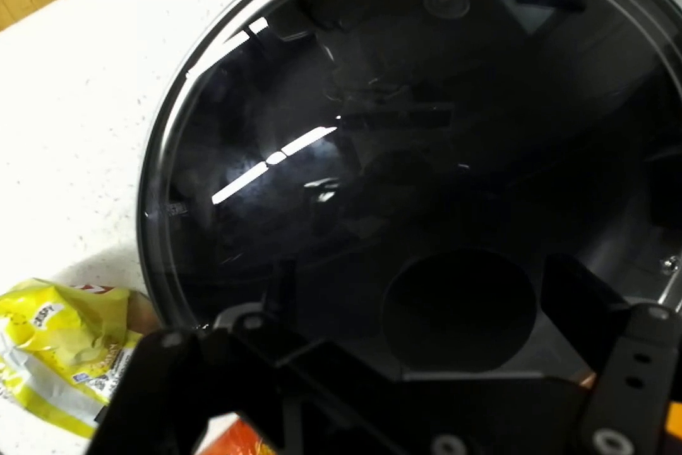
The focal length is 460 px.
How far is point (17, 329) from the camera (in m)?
0.238
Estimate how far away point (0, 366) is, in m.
0.240
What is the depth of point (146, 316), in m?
0.306
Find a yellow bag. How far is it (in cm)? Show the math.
Pixel: (38, 345)
Edges: (9, 399), (62, 286)
Size in the image = √((62 - 9)² + (399 - 286)²) = 125 px
Real size ≈ 6.4 cm
Distance from the camera = focal length · real size / size in the image = 460 · 6.4 / 125 = 23.6 cm
